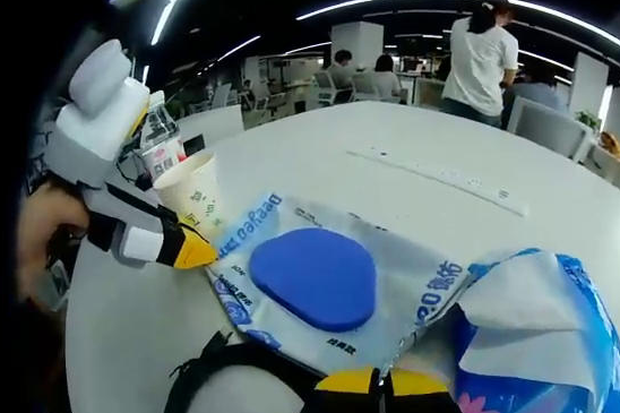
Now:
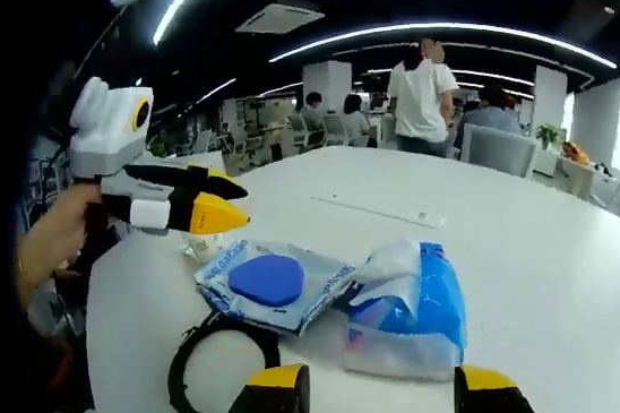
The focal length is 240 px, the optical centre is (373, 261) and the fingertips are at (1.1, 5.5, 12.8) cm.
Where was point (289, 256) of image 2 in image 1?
[346, 234]
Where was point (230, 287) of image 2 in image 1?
[252, 279]
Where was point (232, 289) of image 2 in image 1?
[256, 283]
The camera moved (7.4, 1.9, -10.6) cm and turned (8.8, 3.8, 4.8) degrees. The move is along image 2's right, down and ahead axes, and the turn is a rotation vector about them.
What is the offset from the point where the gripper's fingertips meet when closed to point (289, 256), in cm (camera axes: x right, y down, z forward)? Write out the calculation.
Match in image 1: (346, 234)
Lens distortion: too large to triangulate
Depth by eye ≈ 29.9 cm
Right of the camera ≈ -11.1 cm
Down from the camera ≈ -0.7 cm
From the fingertips = (right, down, depth) - fingertips = (-11.1, -0.7, 29.9) - (1.1, 5.5, 12.8) = (-12.2, -6.2, 17.1) cm
Is that point where the fingertips would close? no
